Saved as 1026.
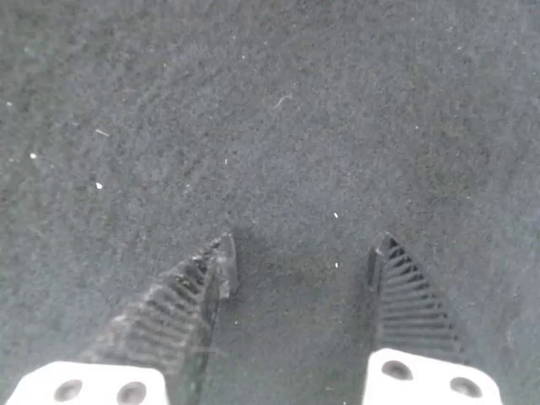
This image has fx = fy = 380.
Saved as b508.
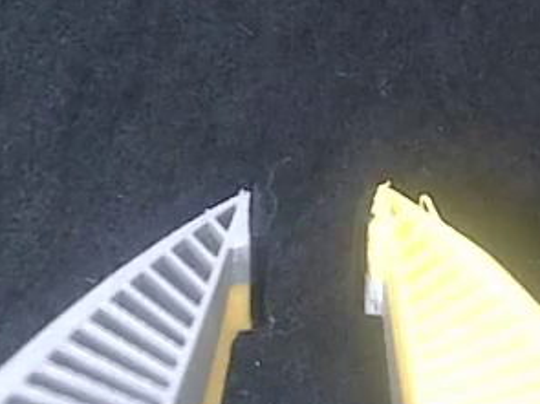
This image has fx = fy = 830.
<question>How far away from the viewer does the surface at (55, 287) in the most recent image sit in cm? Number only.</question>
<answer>19.0</answer>
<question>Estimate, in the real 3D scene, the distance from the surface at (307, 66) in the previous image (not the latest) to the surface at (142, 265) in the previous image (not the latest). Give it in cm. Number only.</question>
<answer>8.3</answer>
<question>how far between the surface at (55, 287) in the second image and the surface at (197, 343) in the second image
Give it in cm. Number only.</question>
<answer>9.1</answer>
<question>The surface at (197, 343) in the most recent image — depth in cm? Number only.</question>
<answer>10.6</answer>
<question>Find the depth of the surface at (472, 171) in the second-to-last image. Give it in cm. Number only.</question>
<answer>14.2</answer>
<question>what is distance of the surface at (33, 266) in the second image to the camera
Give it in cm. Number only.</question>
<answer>19.0</answer>
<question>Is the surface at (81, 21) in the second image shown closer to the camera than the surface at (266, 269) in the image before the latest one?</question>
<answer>No.</answer>
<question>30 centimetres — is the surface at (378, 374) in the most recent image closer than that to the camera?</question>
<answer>Yes.</answer>
